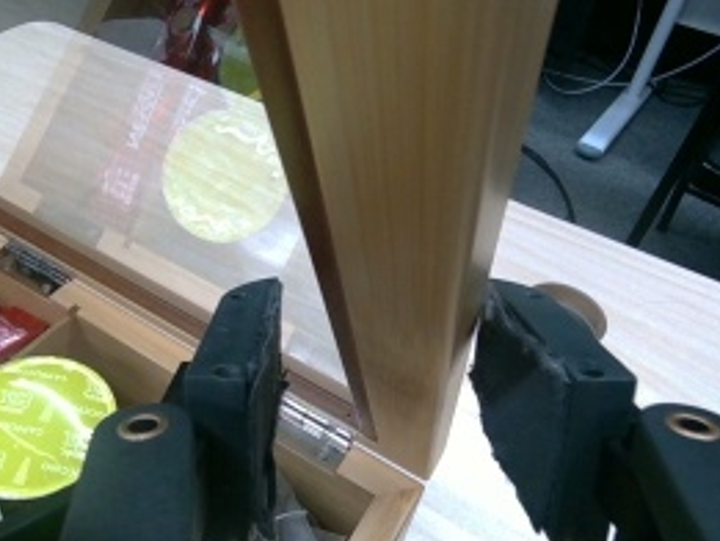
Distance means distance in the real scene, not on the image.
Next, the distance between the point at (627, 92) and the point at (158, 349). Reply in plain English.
The distance separating the point at (627, 92) and the point at (158, 349) is roughly 190.1 cm.

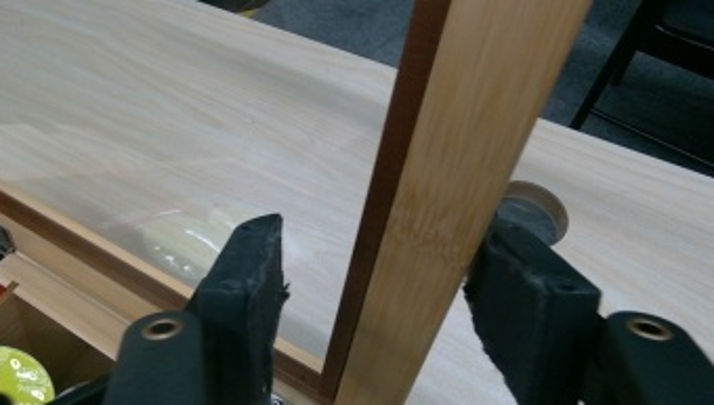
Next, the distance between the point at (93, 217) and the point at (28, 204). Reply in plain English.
The distance separating the point at (93, 217) and the point at (28, 204) is roughly 11.0 cm.

